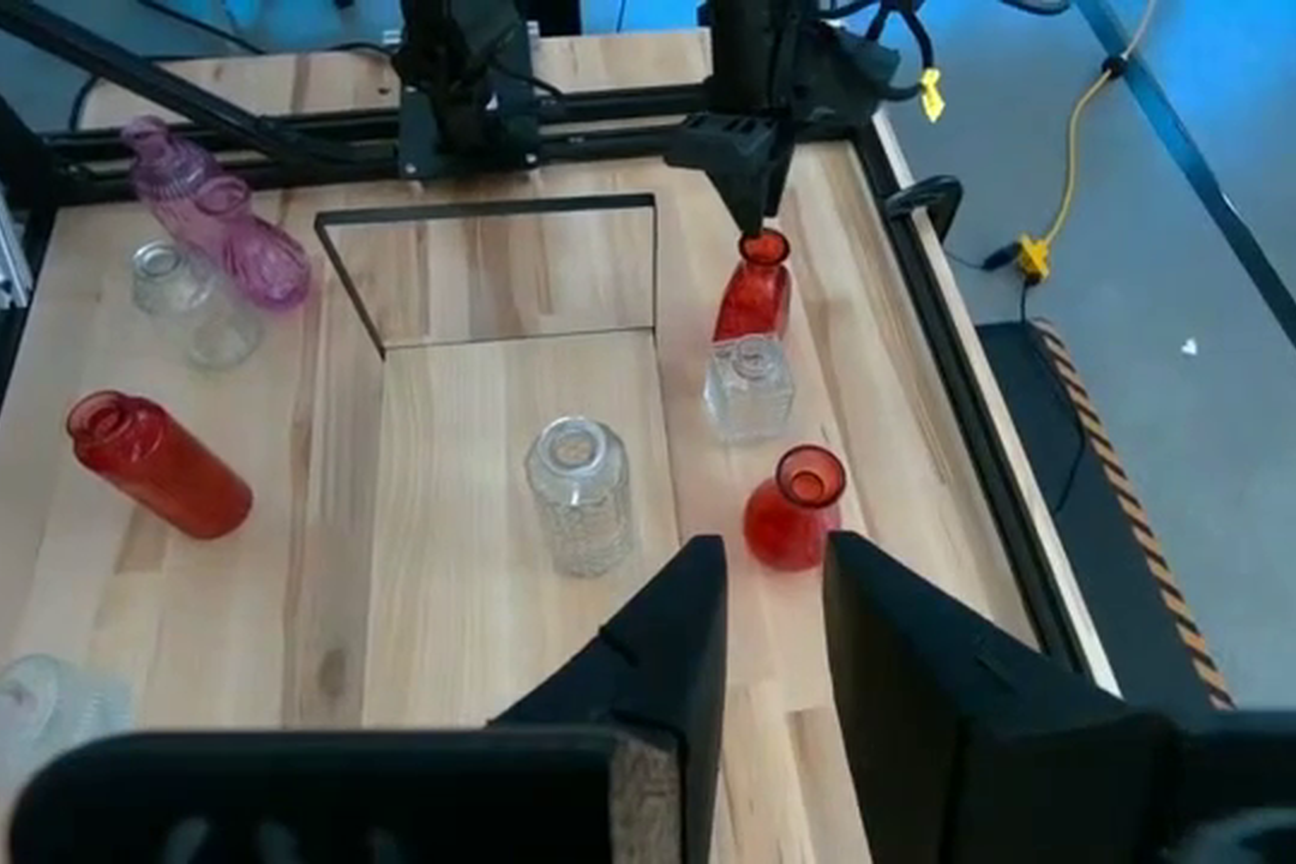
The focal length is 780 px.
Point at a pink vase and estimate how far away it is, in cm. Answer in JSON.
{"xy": [262, 255], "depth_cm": 59.8}
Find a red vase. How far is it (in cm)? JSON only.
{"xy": [795, 502], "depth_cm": 47.2}
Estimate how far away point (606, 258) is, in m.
0.682
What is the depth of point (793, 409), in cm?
62.1
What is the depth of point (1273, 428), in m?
1.675
